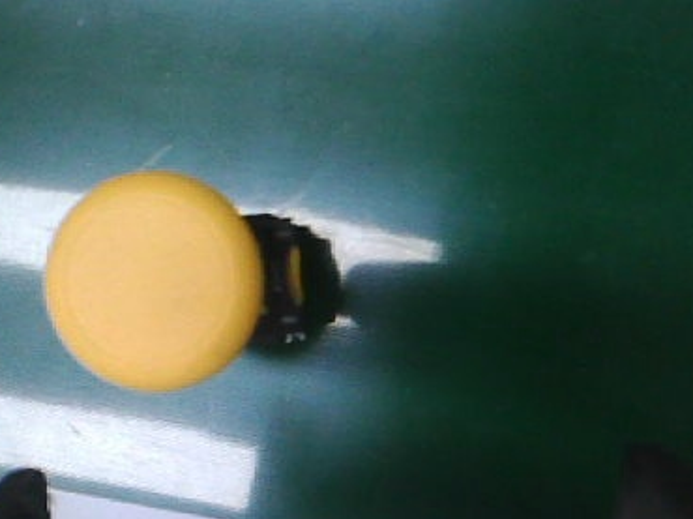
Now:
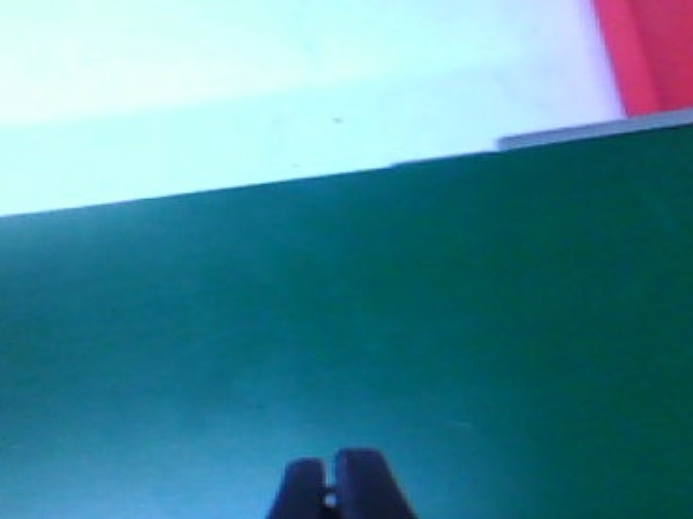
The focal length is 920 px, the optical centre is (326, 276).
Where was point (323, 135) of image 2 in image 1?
out of view
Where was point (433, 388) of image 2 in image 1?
[661, 275]
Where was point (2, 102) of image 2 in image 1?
out of view
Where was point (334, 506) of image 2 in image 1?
on the gripper
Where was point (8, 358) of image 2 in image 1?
[186, 108]
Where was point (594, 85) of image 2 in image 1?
out of view
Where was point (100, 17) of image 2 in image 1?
out of view
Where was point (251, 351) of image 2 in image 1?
[462, 174]
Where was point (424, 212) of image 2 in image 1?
out of view
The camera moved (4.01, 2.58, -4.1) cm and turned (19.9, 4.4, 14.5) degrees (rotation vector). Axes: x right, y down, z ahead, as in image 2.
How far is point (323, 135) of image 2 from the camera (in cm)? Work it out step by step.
Same point in image 1: out of view, so can't triangulate
Depth by eye ≈ 36.7 cm
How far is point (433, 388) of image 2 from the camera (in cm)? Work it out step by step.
Same point in image 1: (661, 275)
Lens distortion: small
With the camera's turn undone = (661, 275) rotated by (-19.9, -4.4, -14.5) degrees = (626, 520)
Disparity in x = 626 - 433 = 193 px
Pixels from centre = 626 - 326 = 300 px
Depth = (focal length × move right - pixels from centre × move ahead) / disparity = (920 × 4.01 - 300 × (-4.1)) / 193 = (3689.2 - (-1230)) / 193 = 4919.2 / 193 = 25.5 cm
